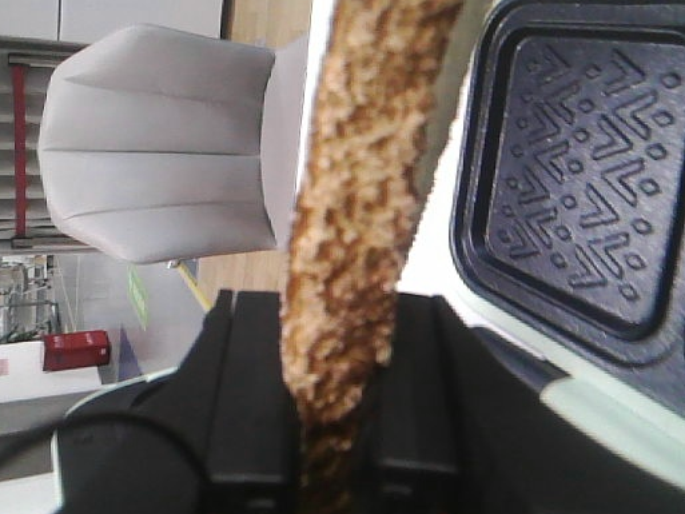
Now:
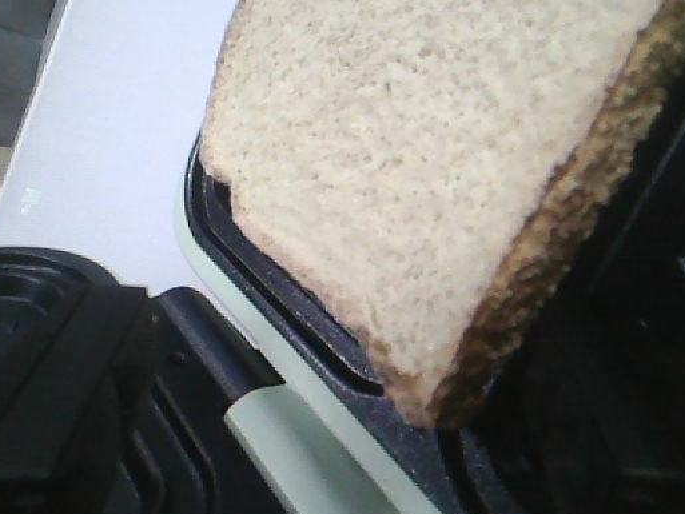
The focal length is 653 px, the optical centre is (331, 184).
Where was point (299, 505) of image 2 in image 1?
[609, 448]
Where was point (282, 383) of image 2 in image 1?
[569, 376]
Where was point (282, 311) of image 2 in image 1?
[554, 327]
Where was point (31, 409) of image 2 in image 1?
on the gripper
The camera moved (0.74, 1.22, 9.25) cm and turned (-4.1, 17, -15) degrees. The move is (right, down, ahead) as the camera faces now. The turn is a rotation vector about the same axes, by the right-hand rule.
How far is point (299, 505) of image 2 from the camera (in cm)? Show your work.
Same point in image 1: (609, 448)
Lens distortion: small
Corrected for the turn = (609, 448) rotated by (4.1, -17, 15) degrees = (335, 414)
Shift in y = 414 − 505 = -91 px
Pixels from centre = 414 − 184 = 230 px
Depth = (focal length × move down − pixels from centre × move ahead) ÷ shift = (653 × 1.22 − 230 × 9.25) ÷ (-91) = (796.66 − 2127.5) ÷ (-91) = -1330.84 ÷ (-91) = 14.6 cm
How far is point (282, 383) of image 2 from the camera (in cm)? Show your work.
Same point in image 1: (569, 376)
Lens distortion: small
Corrected for the turn = (569, 376) rotated by (4.1, -17, 15) degrees = (318, 345)
Shift in y = 345 − 383 = -38 px
Pixels from centre = 345 − 184 = 161 px
Depth = (focal length × move down − pixels from centre × move ahead) ÷ shift = (653 × 1.22 − 161 × 9.25) ÷ (-38) = (796.66 − 1489.25) ÷ (-38) = -692.59 ÷ (-38) = 18.2 cm
